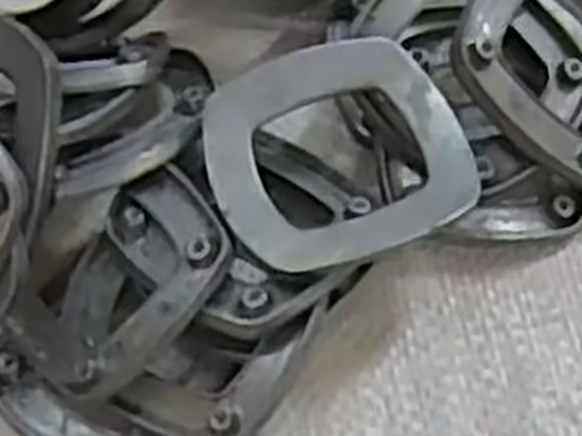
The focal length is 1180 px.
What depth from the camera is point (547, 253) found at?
11.95 inches

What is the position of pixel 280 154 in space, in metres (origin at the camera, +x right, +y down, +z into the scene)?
(-0.003, -0.017, 0.308)

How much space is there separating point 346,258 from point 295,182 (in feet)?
0.12

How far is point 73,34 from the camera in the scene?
0.32m

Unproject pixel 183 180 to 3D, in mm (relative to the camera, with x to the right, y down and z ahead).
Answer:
(-26, -9, 288)

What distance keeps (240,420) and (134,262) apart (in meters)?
0.05

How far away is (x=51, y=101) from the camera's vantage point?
0.865ft

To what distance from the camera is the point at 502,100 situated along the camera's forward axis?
29.6 cm

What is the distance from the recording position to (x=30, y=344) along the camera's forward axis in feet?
0.94

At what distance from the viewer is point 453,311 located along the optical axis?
0.979 feet

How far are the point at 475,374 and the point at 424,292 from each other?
0.03 metres

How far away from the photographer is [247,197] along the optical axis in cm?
27.9

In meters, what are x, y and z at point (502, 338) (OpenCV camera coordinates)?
(0.053, 0.030, 0.294)

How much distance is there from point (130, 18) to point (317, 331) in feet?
0.37

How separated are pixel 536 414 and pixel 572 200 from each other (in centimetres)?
5.7

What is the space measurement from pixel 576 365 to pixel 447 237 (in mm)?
46

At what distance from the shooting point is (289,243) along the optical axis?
0.889 ft

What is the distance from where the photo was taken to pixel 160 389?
282mm
